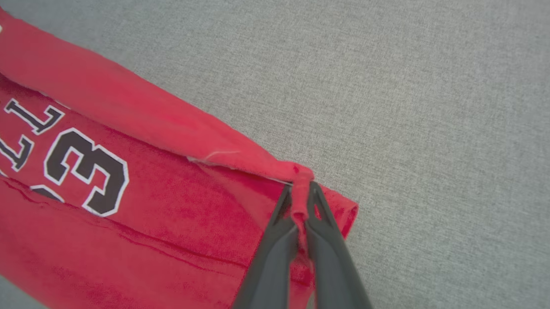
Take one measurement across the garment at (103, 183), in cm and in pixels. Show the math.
Physical span ≈ 16.7 cm
Opposite edges: (40, 300), (156, 87)
Apparent span = √((156 − 40)² + (300 − 87)²) = 243 px
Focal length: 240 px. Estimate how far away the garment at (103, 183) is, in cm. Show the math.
Depth = focal length × physical span ÷ apparent span = 240 × 16.7 ÷ 243 = 16.5 cm
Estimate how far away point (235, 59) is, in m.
0.197
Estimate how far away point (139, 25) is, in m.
0.219
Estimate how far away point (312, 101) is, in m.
0.181
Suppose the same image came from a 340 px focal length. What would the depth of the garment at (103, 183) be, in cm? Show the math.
Depth = focal length × physical span ÷ apparent span = 340 × 16.7 ÷ 243 = 23.4 cm
